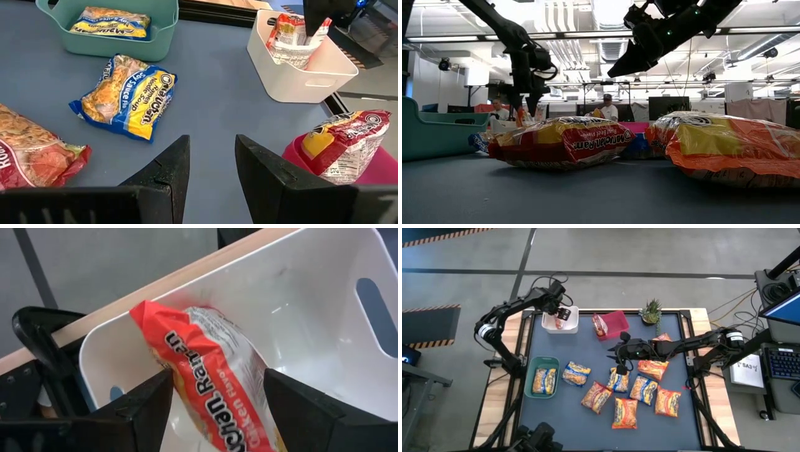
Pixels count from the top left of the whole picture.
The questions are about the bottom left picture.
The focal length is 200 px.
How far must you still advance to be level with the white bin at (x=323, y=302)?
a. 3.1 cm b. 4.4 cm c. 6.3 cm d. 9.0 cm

d. 9.0 cm

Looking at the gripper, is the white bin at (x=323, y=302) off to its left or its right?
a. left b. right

b. right

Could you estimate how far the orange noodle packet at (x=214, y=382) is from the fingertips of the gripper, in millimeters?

14 mm

